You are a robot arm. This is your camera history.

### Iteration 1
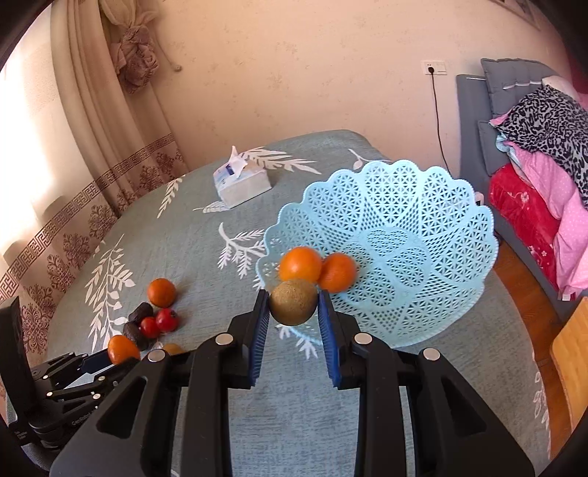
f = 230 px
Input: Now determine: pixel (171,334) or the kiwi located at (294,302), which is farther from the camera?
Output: Pixel (171,334).
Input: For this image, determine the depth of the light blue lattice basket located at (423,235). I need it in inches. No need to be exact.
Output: Around 8 inches.
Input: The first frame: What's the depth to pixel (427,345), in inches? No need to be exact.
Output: Around 6 inches.

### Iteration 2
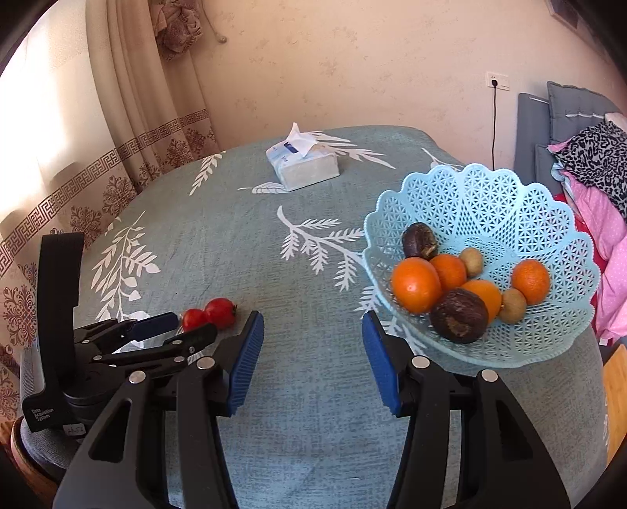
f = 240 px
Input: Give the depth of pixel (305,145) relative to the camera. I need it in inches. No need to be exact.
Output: Around 14 inches.
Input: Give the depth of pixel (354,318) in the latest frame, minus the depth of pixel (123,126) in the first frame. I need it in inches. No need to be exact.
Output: -18 inches.
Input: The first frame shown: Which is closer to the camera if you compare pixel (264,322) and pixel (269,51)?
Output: Pixel (264,322).
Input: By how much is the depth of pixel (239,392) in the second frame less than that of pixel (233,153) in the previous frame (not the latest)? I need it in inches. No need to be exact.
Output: 15 inches.
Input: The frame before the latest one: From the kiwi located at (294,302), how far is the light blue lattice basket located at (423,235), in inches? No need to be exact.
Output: Around 7 inches.
